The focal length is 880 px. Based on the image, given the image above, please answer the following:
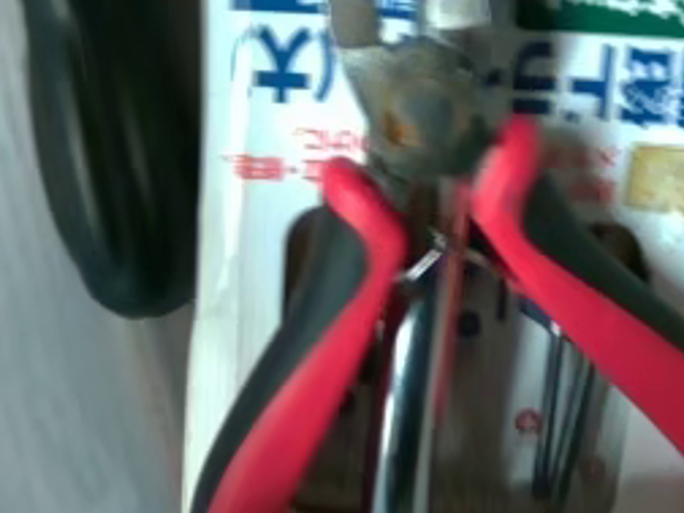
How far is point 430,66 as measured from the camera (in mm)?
100

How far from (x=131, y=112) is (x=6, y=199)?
3.6 cm

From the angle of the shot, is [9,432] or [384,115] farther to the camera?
[9,432]

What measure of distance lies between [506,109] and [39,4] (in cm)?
6.8

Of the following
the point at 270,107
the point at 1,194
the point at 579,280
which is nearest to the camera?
the point at 579,280

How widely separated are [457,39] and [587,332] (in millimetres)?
37

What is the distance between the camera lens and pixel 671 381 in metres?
0.095

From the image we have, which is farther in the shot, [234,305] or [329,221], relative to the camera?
[234,305]

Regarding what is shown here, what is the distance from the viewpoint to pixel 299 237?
0.117 m

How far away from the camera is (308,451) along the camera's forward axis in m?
0.102

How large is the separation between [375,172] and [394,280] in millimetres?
13

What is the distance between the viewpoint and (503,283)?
4.53 inches

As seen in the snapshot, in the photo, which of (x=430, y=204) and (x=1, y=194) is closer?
(x=430, y=204)

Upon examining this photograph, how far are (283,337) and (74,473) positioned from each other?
2.86 inches

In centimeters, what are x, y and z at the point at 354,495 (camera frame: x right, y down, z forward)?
(0.2, 3.1, 11.4)

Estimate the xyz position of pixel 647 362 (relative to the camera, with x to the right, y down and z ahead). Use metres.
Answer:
(0.033, 0.011, 0.094)

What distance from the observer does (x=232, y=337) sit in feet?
0.400

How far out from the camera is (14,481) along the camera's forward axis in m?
0.156

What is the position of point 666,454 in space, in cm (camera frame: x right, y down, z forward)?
(4.2, 2.6, 11.2)

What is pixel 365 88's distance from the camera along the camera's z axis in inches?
4.04

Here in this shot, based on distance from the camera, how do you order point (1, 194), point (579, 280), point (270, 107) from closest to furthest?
point (579, 280) → point (270, 107) → point (1, 194)

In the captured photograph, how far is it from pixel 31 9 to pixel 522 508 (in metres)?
0.098

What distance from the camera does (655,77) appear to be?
0.354 feet
